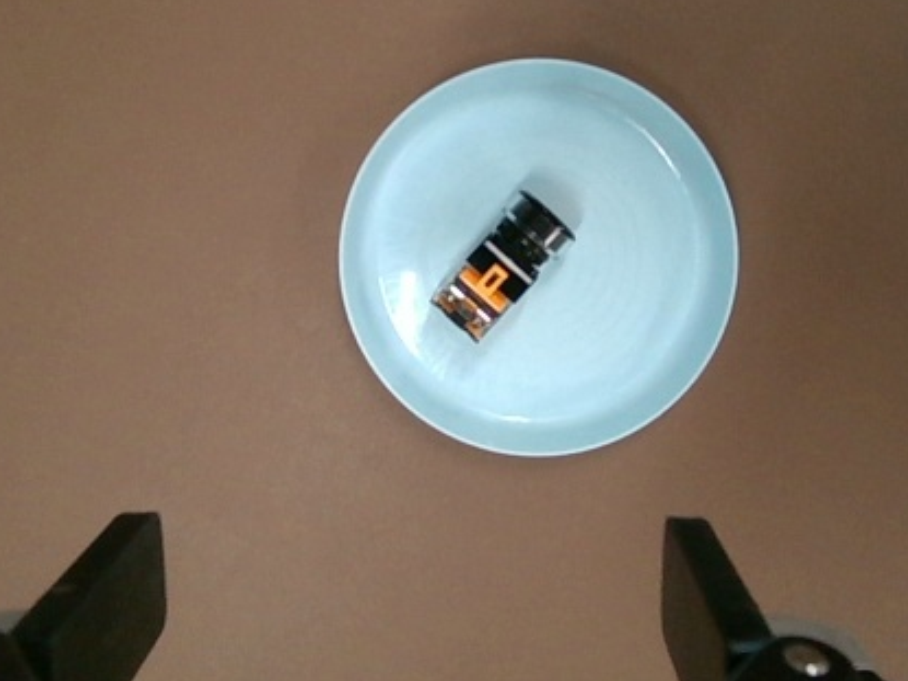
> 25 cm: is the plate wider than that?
no
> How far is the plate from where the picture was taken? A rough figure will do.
41 cm
